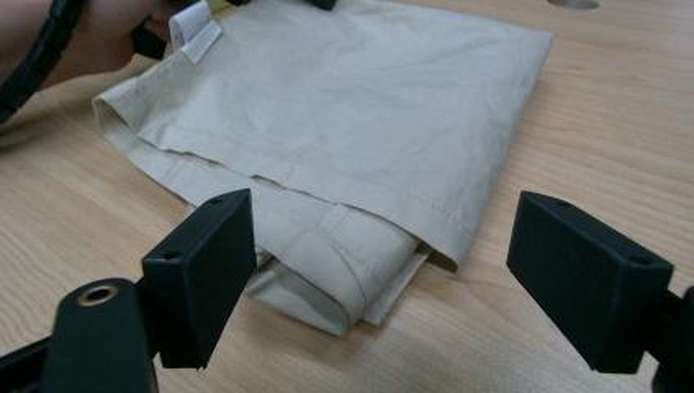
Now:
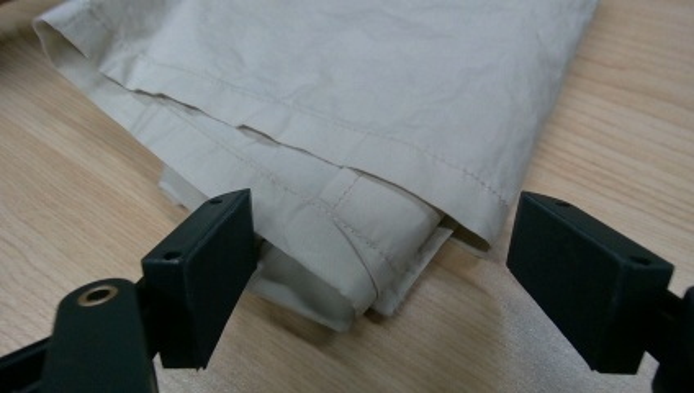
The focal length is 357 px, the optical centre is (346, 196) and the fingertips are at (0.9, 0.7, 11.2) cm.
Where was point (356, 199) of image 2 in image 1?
[347, 227]
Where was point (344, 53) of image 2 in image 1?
[335, 120]
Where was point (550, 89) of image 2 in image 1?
[501, 144]
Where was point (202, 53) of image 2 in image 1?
[221, 120]
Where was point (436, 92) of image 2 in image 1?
[408, 148]
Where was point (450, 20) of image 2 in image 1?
[419, 94]
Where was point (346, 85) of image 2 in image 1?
[338, 144]
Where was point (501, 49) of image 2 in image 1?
[458, 115]
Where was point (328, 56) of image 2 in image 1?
[322, 122]
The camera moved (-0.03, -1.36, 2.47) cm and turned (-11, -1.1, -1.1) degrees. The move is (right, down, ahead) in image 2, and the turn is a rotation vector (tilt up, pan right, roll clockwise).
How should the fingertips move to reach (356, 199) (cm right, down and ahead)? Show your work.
Same point in image 1: (347, 227)
Lens distortion: small
Corrected for the turn = (347, 227) rotated by (11, 1.1, 1.1) degrees = (354, 158)
Shift in y = 158 − 199 = -41 px
Pixels from centre = 158 − 196 = -38 px
Depth = (focal length × move down − pixels from centre × move ahead) / shift = (357 × (-1.36) − (-38) × 2.47) / (-41) = (-485.52 − (-93.86)) / (-41) = -391.66 / (-41) = 9.6 cm
Right of the camera = (x − centre x) × depth / focal length = (356 − 346) × 9.6 / 357 = 0.3 cm
Down from the camera = (y − centre y) × depth / focal length = (199 − 196) × 9.6 / 357 = 0.1 cm
Offset = (right, down, depth) − fingertips = (0.3, 0.1, 9.6) − (0.9, 0.7, 11.2) = (-0.6, -0.6, -1.6) cm
Would the fingertips close on that exact spot? maybe
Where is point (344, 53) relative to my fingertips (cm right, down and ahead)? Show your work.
Same point in image 1: (335, 120)
Lens distortion: small
Corrected for the turn = (335, 120) rotated by (11, 1.1, 1.1) degrees = (344, 44)
Shift in y = 44 − 53 = -9 px, too small to triangulate
Estimated depth ≈ 13.7 cm
Right of the camera = (x − centre x) × depth / focal length = (344 − 346) × 13.7 / 357 = -0.1 cm
Down from the camera = (y − centre y) × depth / focal length = (53 − 196) × 13.7 / 357 = -5.5 cm
Offset = (right, down, depth) − fingertips = (-0.1, -5.5, 13.7) − (0.9, 0.7, 11.2) = (-1.0, -6.2, 2.5) cm
Would the fingertips close on that exact spot? no
